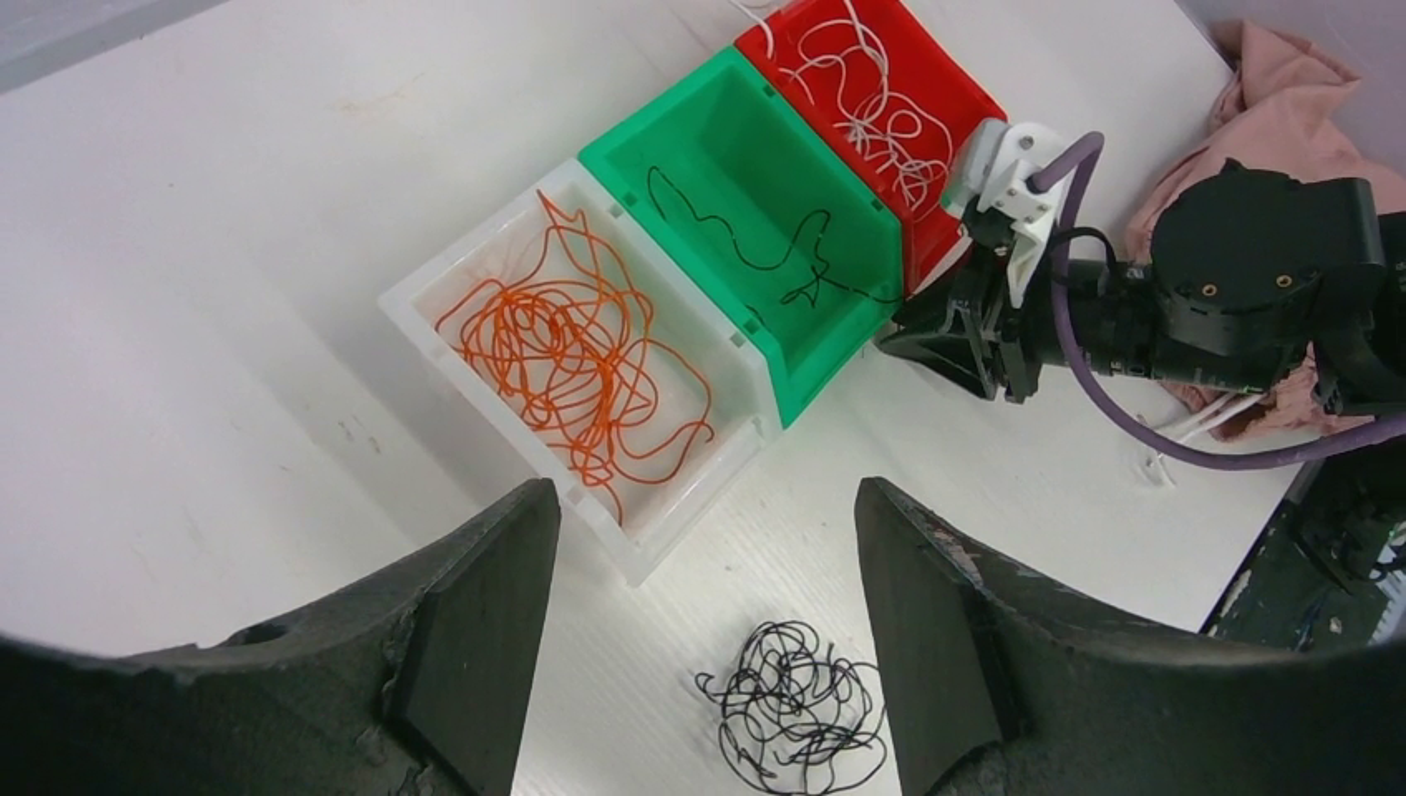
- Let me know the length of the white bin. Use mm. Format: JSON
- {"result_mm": 182}
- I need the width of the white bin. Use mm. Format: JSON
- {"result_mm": 121}
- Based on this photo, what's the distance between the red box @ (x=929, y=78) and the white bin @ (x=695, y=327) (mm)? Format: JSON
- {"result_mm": 241}
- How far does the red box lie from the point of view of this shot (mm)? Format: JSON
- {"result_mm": 463}
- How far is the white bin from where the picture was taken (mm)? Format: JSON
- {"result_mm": 381}
